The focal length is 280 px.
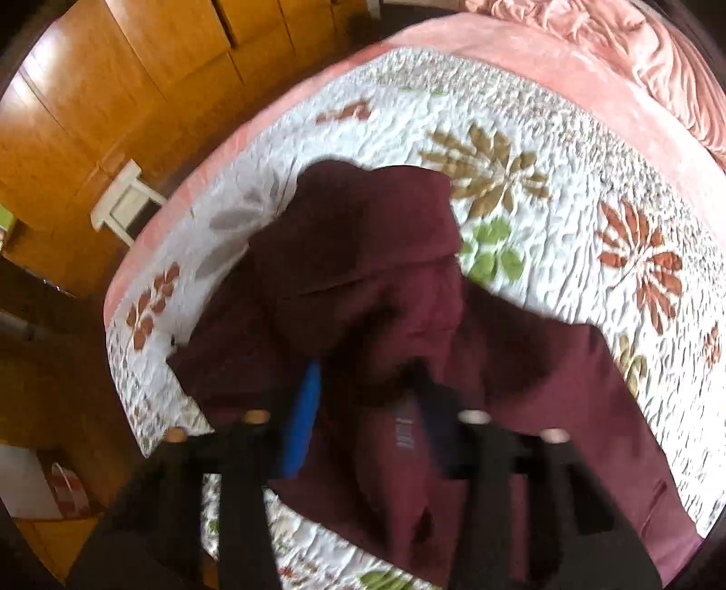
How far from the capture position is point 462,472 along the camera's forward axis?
6.1 cm

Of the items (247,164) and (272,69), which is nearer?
(247,164)

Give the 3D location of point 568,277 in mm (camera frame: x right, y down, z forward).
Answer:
(183, -18, 201)

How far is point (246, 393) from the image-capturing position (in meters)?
0.184

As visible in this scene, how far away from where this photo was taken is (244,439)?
0.215ft

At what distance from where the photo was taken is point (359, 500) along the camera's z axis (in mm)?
155

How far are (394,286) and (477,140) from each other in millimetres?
232

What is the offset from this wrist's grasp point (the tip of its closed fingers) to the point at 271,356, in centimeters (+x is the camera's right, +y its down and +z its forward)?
(-6.9, 0.8, 6.3)

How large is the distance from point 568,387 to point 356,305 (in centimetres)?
16.7

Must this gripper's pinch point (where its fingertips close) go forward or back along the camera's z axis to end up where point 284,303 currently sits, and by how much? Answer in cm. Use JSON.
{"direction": "forward", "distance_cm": 5.7}

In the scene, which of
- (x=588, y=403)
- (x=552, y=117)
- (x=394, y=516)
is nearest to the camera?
(x=394, y=516)

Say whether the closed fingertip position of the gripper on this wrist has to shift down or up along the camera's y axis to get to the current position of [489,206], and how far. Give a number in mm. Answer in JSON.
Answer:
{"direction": "up", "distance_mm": 120}

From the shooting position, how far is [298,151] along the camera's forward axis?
0.941ft

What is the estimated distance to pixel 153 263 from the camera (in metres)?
0.269

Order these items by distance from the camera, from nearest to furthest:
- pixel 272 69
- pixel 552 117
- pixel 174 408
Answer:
pixel 174 408 → pixel 552 117 → pixel 272 69

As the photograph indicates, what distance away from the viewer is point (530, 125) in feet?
0.864

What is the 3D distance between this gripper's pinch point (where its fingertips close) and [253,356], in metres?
0.106

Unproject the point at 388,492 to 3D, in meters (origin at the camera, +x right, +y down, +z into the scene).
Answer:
(0.014, 0.113, 0.134)

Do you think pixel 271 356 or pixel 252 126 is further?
pixel 252 126

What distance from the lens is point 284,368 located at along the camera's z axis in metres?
0.189

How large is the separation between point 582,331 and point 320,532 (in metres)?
0.257

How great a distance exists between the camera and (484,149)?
256 millimetres

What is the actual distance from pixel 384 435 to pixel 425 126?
31.8cm

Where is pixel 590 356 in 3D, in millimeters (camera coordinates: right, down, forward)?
(180, 46, 165)

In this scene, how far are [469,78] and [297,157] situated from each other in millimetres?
299

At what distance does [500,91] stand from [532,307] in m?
0.334

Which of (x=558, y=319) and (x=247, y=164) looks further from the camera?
(x=247, y=164)
